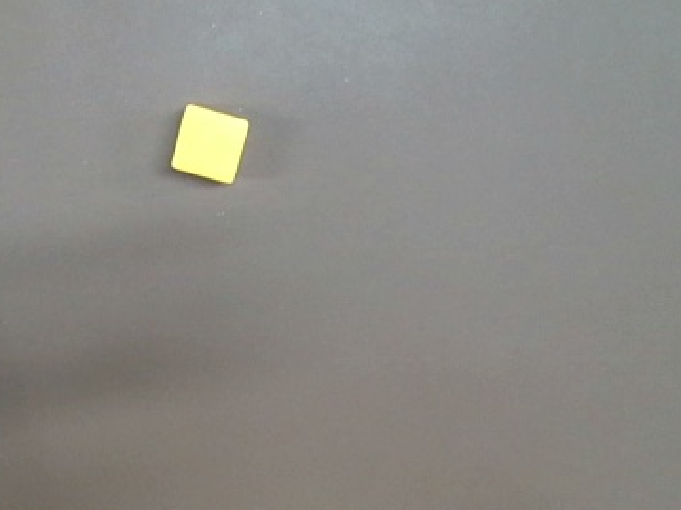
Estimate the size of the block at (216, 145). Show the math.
Physical span ≈ 5.1 cm
Edge pixels: (179, 135), (241, 153)
Span in the image = √((241 − 179)² + (153 − 135)²) = 65 px
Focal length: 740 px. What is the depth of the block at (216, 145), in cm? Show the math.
Depth = focal length × physical span / span in the image = 740 × 5.1 / 65 = 58.1 cm
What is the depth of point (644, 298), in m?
0.659
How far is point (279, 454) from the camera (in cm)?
68.7
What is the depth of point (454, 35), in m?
0.597
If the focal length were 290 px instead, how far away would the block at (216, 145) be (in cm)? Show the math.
Depth = focal length × physical span / span in the image = 290 × 5.1 / 65 = 22.8 cm
